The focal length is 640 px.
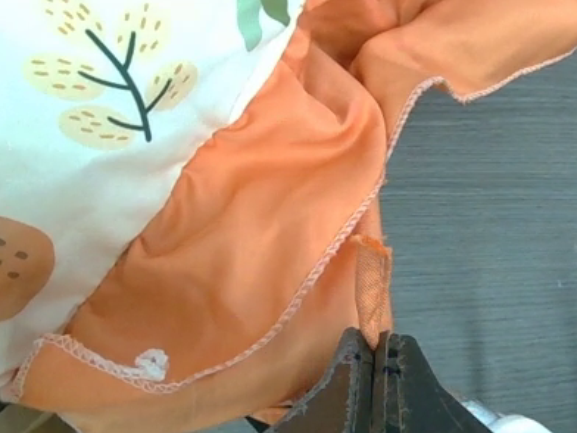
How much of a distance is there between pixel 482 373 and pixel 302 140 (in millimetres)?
186

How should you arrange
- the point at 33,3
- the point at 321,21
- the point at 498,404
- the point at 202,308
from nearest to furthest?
the point at 33,3 → the point at 202,308 → the point at 321,21 → the point at 498,404

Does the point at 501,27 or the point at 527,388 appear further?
the point at 527,388

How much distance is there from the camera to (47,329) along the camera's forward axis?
19.8cm

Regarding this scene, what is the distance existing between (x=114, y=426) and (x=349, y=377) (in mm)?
112

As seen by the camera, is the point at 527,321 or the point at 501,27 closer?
the point at 501,27

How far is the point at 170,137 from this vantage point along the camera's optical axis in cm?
18.9

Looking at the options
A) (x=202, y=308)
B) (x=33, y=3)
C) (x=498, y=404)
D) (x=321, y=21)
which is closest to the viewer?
(x=33, y=3)

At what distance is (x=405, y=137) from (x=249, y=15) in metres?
0.159

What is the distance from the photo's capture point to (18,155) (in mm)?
169

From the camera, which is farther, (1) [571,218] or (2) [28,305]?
(1) [571,218]

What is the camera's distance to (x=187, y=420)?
19.3 cm

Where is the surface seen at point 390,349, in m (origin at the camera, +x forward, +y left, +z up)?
(0.129, -0.021, -0.028)

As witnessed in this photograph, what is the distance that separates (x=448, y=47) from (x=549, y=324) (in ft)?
0.587

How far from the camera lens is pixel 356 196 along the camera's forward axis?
0.631 ft

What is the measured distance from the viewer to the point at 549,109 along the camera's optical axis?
0.343 m

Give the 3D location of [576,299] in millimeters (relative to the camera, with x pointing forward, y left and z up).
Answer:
(333, -161, -46)

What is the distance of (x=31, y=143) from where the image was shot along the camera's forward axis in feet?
0.555

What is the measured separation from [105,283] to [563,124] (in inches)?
10.34

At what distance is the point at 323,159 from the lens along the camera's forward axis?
0.202 meters

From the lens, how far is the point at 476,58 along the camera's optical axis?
0.758 ft

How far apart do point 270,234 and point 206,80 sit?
0.153 feet

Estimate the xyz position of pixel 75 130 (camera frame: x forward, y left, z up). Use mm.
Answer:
(172, 52, 21)
